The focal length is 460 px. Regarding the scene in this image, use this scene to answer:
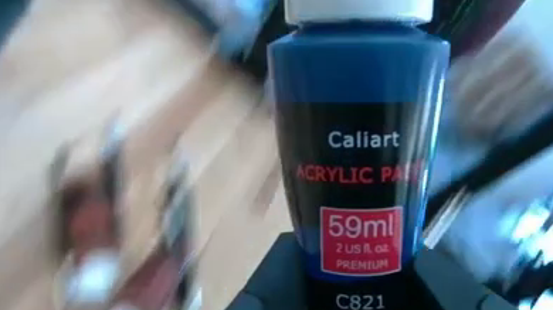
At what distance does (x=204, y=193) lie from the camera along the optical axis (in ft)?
1.611

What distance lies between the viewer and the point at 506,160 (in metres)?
0.645

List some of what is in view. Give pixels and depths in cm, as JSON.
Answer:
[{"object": "blue paint bottle", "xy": [356, 204], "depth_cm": 7.4}]

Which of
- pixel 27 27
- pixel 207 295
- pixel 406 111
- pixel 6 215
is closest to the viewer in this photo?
pixel 406 111

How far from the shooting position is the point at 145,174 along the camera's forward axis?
0.455 metres

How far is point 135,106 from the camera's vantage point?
503 millimetres

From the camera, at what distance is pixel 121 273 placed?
0.373m

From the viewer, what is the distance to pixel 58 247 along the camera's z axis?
354 mm

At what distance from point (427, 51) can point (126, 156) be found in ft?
1.373

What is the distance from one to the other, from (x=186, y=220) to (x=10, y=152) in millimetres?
156

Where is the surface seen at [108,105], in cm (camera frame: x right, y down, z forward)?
(-16.6, -4.9, 47.8)

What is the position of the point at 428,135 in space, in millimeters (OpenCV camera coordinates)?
(26, -3, 76)

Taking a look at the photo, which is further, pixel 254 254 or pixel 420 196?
pixel 254 254

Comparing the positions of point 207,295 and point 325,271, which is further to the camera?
point 207,295

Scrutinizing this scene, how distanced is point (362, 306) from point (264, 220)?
0.455m

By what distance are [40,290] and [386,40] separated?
0.335 metres

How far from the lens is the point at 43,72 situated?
1.474ft

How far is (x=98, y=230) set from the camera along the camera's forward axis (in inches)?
13.82
